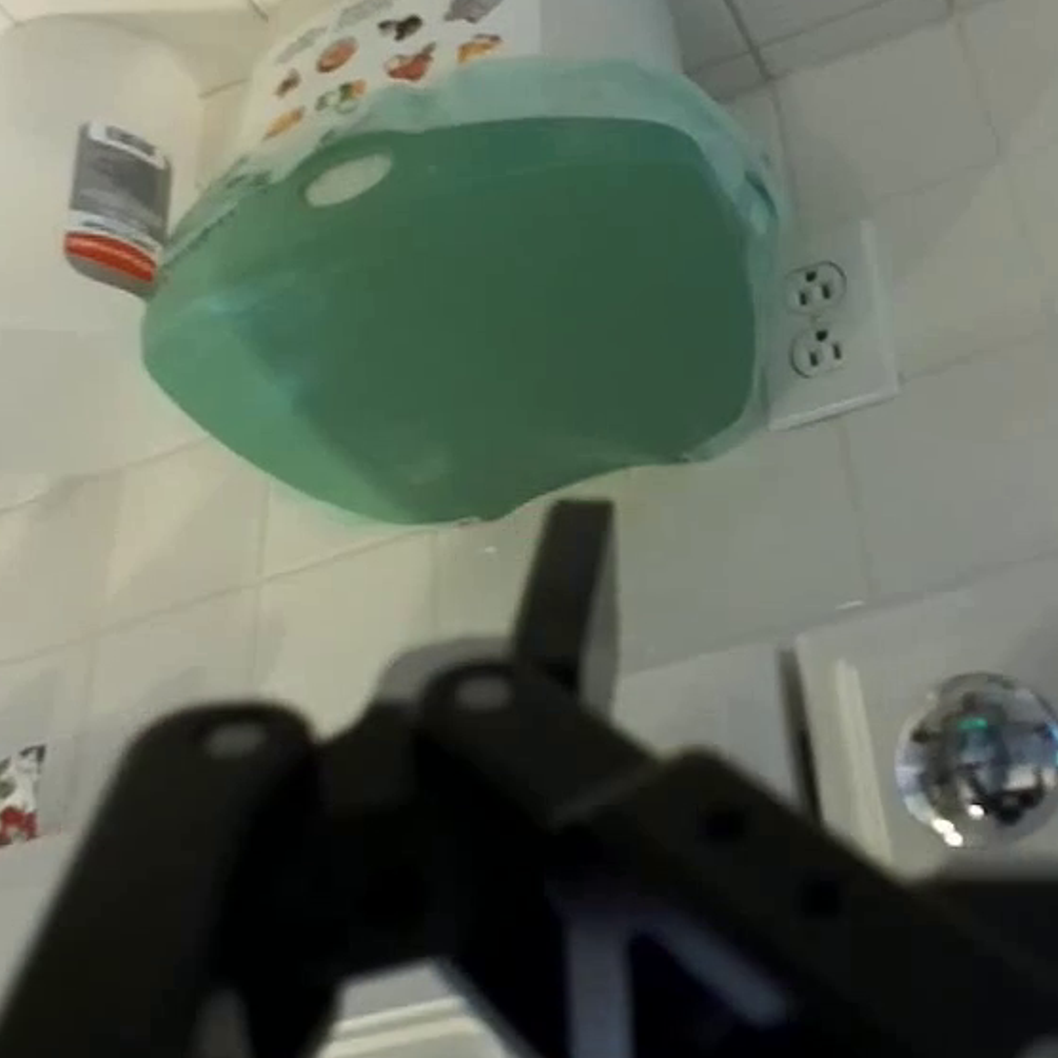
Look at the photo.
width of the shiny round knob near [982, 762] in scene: 2.8 cm
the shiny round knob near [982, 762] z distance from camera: 25.0 cm
